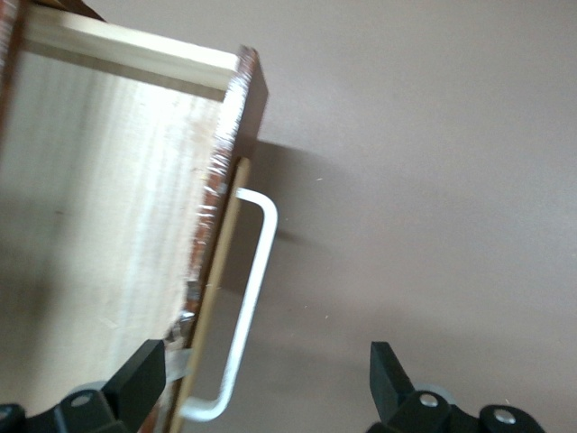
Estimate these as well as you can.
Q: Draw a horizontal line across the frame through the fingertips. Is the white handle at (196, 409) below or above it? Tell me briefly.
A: In the frame, the white handle at (196, 409) is below the fingertips.
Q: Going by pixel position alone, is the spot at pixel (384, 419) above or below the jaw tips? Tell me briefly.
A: In the image, the spot at pixel (384, 419) is below the jaw tips.
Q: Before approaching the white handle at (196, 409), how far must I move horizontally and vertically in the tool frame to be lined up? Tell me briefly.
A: Shift 56 millimeters left and 78 millimeters down.
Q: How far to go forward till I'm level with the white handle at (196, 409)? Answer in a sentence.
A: Along the gripper's pointing direction, the white handle at (196, 409) lies ahead of the fingertips by 73 millimeters.
